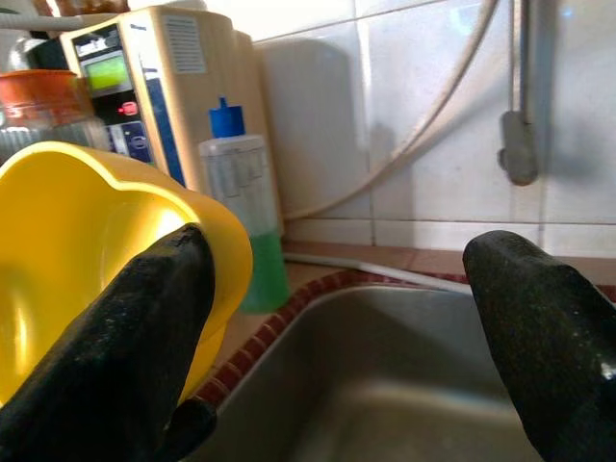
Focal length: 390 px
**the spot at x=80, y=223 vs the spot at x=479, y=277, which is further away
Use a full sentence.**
Between the spot at x=479, y=277 and the spot at x=80, y=223, the one that lies farther from the camera is the spot at x=80, y=223.

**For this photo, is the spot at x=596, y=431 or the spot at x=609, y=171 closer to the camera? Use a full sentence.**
Of the spot at x=596, y=431 and the spot at x=609, y=171, the shallower in depth is the spot at x=596, y=431.

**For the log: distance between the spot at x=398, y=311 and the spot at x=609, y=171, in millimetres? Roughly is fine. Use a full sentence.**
The 3D distance between the spot at x=398, y=311 and the spot at x=609, y=171 comes to 254 mm.

